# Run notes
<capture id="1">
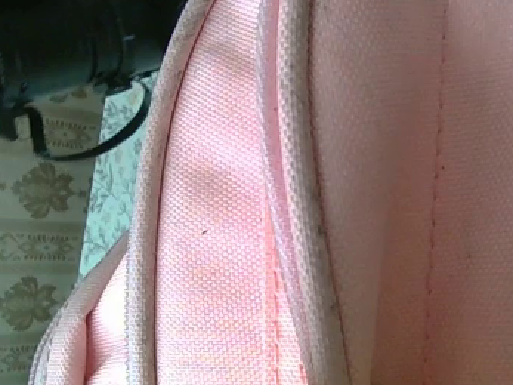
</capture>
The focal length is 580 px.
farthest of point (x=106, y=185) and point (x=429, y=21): point (x=106, y=185)
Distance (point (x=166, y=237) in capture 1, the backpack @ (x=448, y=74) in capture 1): 2 in
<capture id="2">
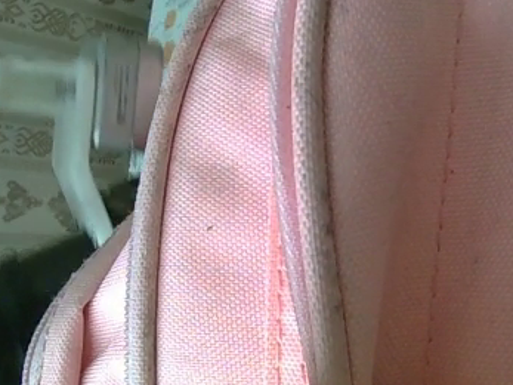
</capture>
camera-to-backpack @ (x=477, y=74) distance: 4 in
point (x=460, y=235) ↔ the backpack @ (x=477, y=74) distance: 1 in
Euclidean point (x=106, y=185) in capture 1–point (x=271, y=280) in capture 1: 23 in
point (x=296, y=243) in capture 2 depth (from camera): 3 in
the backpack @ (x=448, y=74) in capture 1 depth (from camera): 4 in
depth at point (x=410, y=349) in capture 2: 4 in
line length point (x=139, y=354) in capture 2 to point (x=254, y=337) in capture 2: 1 in
